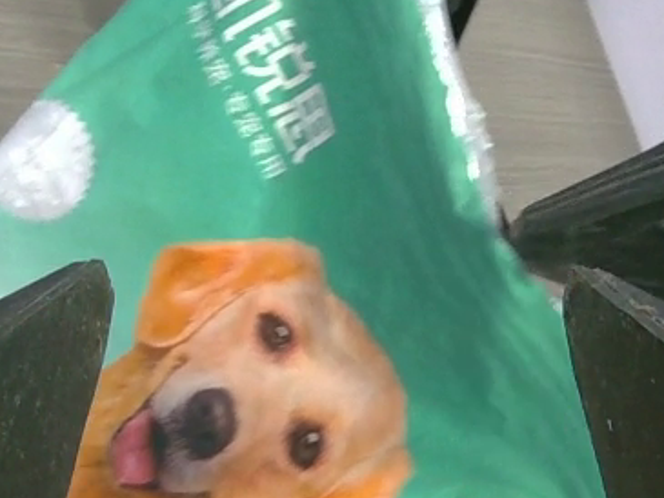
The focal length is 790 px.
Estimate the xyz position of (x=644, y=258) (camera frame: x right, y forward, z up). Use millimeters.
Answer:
(73, 182, -2)

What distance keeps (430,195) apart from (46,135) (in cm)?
13.0

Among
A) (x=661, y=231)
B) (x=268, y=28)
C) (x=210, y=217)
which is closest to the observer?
(x=661, y=231)

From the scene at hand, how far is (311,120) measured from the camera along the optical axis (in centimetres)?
23.3

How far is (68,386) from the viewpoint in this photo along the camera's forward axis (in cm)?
12.9

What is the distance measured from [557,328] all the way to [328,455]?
0.260 feet

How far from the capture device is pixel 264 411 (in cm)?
24.4

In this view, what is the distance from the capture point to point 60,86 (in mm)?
254

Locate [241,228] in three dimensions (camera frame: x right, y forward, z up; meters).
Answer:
(-0.029, 0.250, 0.007)

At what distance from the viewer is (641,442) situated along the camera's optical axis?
11.3 centimetres

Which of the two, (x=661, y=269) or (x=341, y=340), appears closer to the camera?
(x=661, y=269)

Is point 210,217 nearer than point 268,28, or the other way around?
point 268,28

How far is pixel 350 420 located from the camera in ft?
0.767

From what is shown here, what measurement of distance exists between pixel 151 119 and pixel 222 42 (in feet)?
0.111

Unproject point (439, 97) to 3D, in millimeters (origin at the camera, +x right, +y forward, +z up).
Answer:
(27, 193, 38)

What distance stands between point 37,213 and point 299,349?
98mm

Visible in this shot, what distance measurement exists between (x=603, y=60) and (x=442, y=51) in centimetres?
81.4

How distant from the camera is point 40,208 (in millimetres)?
259

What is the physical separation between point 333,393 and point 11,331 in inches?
5.52

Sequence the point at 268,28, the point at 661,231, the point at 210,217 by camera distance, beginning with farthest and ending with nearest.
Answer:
the point at 210,217 > the point at 268,28 > the point at 661,231

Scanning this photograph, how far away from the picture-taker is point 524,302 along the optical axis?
196 millimetres

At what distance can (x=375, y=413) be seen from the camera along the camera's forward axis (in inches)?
9.11

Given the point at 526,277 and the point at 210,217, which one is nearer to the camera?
the point at 526,277
